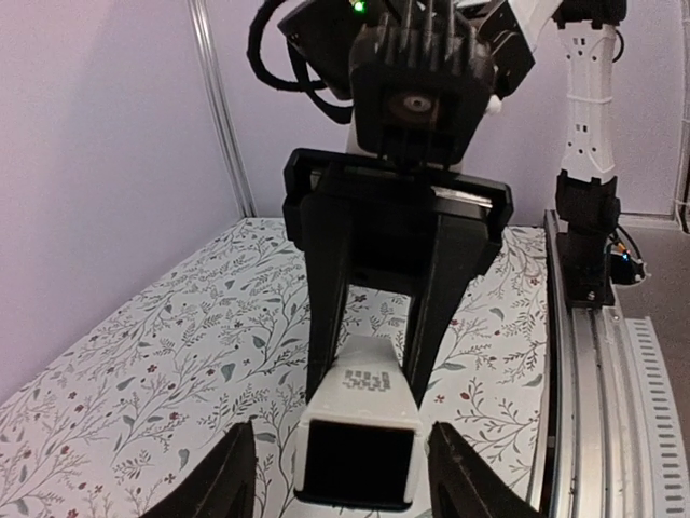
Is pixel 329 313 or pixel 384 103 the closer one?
pixel 384 103

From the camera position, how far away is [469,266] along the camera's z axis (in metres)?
0.131

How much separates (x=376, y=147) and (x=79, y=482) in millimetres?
449

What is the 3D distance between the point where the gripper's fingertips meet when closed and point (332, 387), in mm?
15

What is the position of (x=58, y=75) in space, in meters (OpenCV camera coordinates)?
(-0.507, -0.320, 0.470)

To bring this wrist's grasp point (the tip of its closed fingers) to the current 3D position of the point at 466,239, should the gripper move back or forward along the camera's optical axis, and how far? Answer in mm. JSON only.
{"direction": "forward", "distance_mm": 40}

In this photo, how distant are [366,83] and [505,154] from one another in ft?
2.156

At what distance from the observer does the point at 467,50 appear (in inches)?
2.79

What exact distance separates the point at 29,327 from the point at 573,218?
33.69 inches

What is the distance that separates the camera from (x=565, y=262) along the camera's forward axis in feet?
1.536

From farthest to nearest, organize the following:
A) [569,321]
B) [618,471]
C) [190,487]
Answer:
[569,321] → [618,471] → [190,487]

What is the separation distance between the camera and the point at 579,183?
0.388 meters

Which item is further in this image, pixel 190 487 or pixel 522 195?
pixel 522 195

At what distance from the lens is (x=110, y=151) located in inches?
23.62

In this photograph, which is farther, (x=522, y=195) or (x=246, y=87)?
(x=246, y=87)

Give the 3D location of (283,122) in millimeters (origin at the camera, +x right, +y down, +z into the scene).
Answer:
(-136, -304, 809)

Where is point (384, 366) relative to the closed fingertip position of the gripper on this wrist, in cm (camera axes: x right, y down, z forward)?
(1.5, -1.2, 3.1)

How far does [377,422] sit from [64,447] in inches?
18.86

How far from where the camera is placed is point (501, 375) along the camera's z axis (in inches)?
13.62

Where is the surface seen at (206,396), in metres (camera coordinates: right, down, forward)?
(-0.160, 0.168, 0.393)

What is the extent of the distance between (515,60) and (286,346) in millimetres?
396

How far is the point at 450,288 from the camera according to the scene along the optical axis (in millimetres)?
130

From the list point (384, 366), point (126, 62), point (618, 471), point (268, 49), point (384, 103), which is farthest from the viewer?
point (268, 49)

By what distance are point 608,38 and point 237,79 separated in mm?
775

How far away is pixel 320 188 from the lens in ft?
0.476

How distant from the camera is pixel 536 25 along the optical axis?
0.219m

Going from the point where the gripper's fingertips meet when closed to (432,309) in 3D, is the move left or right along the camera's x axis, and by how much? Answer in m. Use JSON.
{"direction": "right", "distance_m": 0.032}
